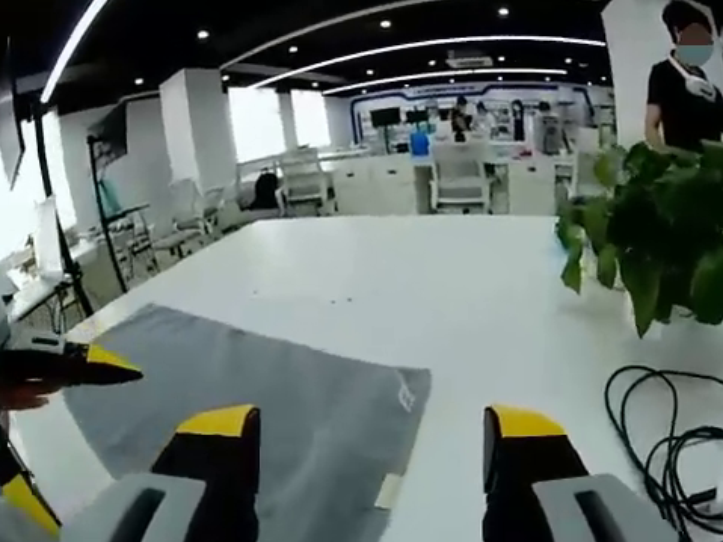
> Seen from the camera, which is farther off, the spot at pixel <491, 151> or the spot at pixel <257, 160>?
the spot at pixel <257, 160>
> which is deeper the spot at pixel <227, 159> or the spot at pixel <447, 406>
Farther: the spot at pixel <227, 159>
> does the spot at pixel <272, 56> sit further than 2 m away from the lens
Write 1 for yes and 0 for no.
1
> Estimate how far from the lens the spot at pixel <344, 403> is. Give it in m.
I'd estimate 0.36 m.
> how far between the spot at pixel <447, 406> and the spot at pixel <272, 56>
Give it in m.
About 5.85 m.
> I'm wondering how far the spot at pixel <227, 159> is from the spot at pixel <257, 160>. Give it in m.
roughly 1.83 m
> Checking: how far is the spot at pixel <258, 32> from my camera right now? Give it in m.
3.29 m or so.
